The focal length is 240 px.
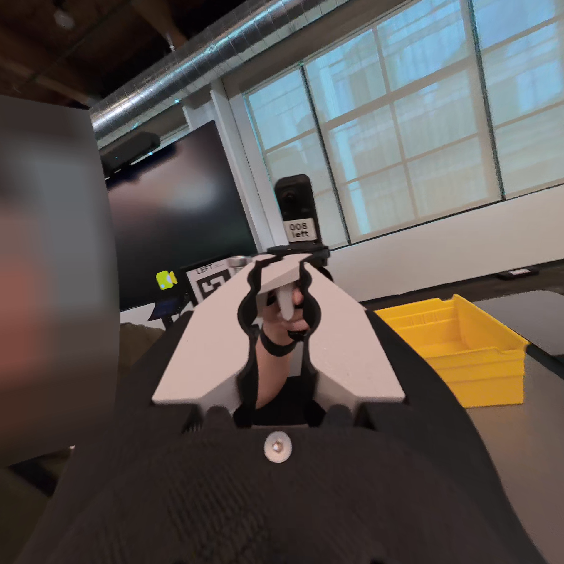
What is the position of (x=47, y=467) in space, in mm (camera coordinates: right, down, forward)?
(-279, 220, 282)

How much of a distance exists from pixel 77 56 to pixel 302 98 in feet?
7.535

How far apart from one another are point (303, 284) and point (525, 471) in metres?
0.362

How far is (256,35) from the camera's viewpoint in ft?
6.385

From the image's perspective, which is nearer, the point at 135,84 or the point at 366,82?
the point at 135,84

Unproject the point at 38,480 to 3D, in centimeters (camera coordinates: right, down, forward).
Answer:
(-27.9, 22.7, 27.1)

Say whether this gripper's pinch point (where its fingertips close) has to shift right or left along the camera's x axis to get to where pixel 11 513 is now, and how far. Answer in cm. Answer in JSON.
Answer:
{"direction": "left", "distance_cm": 28.0}

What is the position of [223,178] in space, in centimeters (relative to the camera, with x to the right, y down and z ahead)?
(-37.2, -65.3, 149.5)

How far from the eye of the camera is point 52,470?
0.929ft

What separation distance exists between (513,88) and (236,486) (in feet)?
11.677

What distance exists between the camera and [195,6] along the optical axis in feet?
7.438

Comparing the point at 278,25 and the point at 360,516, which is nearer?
the point at 360,516

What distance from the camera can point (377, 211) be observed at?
272.7 centimetres

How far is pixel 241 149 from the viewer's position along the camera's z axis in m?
2.793

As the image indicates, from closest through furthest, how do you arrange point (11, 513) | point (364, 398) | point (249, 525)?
point (249, 525), point (364, 398), point (11, 513)

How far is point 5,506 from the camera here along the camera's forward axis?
24.5 centimetres

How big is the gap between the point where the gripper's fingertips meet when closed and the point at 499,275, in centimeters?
317.4

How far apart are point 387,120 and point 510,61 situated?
3.540 feet

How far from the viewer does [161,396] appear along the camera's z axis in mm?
64

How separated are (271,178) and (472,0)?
2.377 metres

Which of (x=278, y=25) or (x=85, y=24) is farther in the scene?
(x=85, y=24)

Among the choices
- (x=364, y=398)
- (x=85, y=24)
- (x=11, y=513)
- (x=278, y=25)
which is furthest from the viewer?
(x=85, y=24)

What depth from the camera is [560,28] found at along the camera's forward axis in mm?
2038

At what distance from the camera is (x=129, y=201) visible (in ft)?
5.621

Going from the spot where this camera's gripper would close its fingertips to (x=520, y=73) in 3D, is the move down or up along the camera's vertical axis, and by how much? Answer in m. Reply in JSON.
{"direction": "up", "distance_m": 1.895}

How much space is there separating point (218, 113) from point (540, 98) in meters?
3.038

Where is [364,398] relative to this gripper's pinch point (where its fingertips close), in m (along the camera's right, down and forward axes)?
(0.024, 0.044, -0.090)
